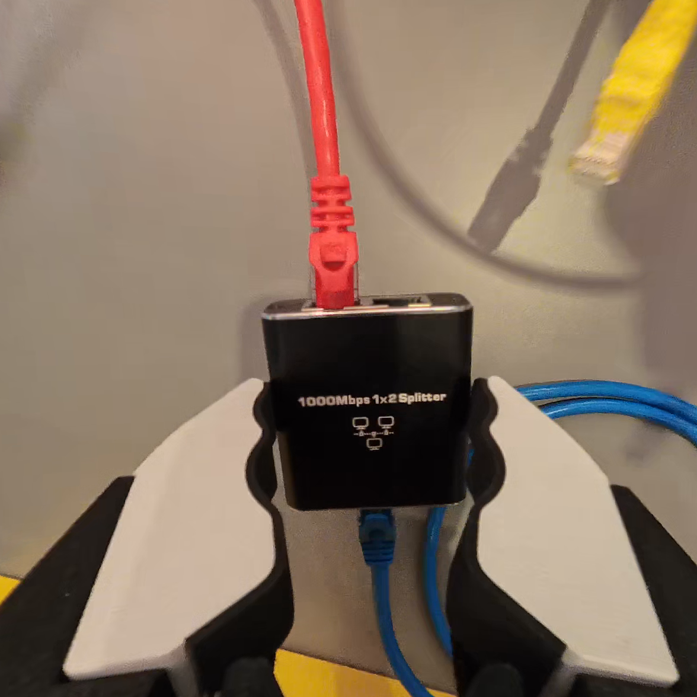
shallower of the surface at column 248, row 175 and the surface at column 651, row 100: the surface at column 651, row 100
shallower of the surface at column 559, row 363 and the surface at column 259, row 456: the surface at column 259, row 456
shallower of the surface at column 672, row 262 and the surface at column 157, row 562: the surface at column 157, row 562
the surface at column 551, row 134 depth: 176 mm
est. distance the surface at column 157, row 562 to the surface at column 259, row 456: 30 mm
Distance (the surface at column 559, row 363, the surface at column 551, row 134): 81 mm
